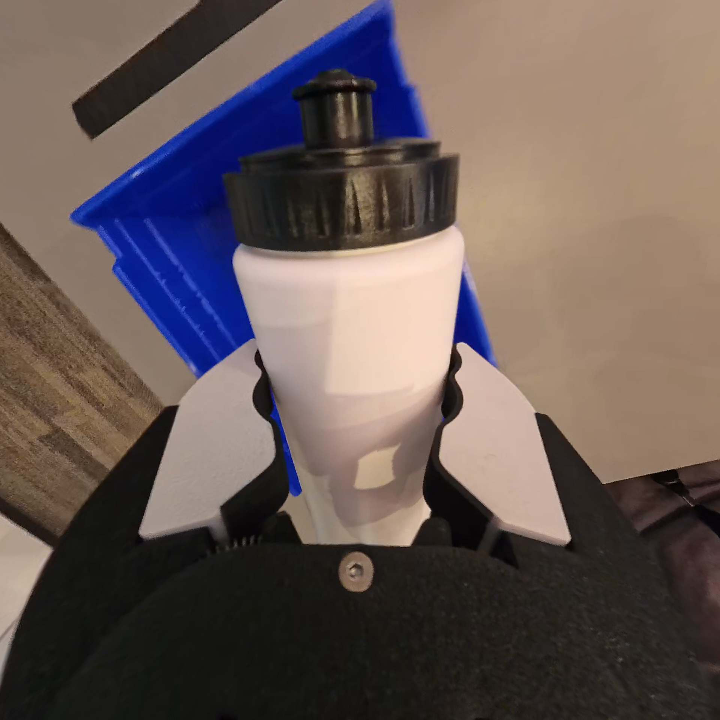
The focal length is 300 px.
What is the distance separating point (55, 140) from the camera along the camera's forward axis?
25.5cm

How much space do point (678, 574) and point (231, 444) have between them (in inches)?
25.60

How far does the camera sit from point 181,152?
171 mm

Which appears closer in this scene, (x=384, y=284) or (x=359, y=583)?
(x=359, y=583)

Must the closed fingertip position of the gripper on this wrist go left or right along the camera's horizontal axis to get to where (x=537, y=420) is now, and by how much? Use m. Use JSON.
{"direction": "right", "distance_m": 0.051}

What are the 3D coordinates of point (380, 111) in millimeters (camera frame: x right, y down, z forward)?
(14, -168, 205)

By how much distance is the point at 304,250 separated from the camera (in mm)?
69

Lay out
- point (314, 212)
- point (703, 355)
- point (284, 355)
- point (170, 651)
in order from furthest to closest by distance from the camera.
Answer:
point (703, 355)
point (284, 355)
point (314, 212)
point (170, 651)

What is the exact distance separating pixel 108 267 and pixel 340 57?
292 mm

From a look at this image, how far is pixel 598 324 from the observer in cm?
30.5

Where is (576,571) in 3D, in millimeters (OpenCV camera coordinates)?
(38, 38, 54)

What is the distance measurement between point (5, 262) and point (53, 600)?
1.622 meters

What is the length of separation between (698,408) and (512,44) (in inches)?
16.34

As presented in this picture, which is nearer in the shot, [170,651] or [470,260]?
[170,651]

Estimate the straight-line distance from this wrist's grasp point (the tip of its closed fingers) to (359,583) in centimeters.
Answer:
10.5

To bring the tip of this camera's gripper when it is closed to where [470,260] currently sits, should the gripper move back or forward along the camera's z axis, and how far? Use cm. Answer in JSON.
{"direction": "forward", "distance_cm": 13.8}

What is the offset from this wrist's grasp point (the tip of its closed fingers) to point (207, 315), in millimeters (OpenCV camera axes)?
(-132, -30, 118)

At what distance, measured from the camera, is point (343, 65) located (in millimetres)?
159

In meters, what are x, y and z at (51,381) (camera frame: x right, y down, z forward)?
(-1.333, 0.092, 1.307)

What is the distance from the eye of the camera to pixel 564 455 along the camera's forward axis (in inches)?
2.97

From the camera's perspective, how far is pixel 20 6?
0.711 ft

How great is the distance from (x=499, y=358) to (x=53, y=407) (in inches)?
74.18

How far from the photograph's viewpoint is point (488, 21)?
0.207 meters

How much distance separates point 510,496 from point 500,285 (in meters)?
0.269

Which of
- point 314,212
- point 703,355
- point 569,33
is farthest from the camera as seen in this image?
point 703,355

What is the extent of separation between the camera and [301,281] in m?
0.071

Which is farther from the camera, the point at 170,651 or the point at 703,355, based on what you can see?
the point at 703,355
